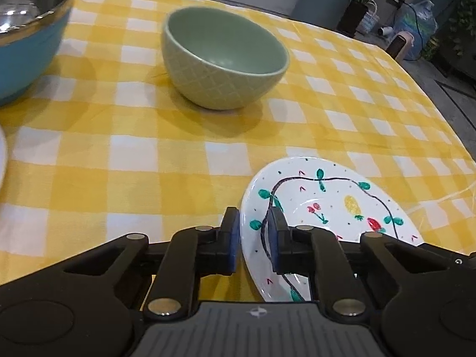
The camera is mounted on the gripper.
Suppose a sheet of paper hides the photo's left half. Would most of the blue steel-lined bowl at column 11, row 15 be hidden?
yes
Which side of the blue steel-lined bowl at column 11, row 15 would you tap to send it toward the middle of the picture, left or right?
left
